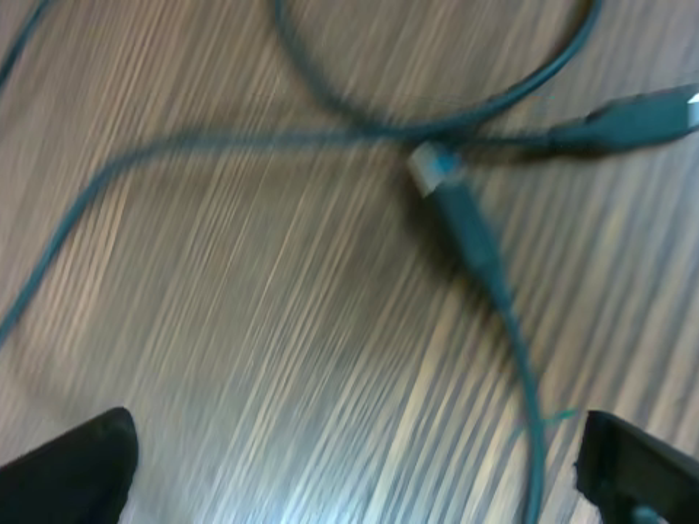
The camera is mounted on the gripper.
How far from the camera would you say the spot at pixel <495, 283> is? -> Roughly 134 mm.
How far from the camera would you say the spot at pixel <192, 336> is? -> Roughly 165 mm.
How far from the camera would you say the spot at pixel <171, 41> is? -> Roughly 178 mm.
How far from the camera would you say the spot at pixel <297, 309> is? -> Roughly 154 mm.
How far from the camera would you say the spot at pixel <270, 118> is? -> Roughly 162 mm.
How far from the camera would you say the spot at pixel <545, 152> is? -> Roughly 134 mm.
